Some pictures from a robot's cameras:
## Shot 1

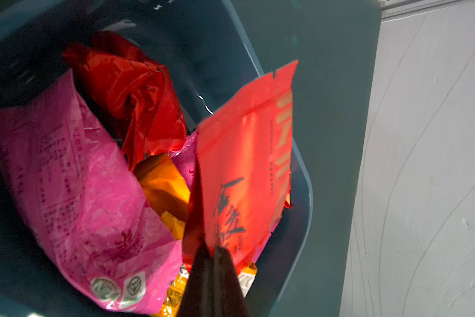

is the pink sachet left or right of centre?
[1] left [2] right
1
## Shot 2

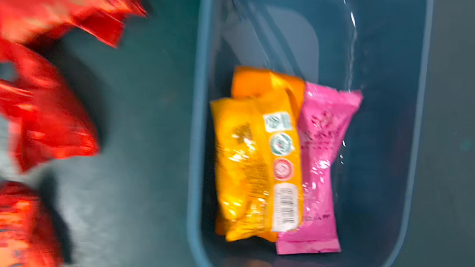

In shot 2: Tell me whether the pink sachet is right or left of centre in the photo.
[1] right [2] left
1
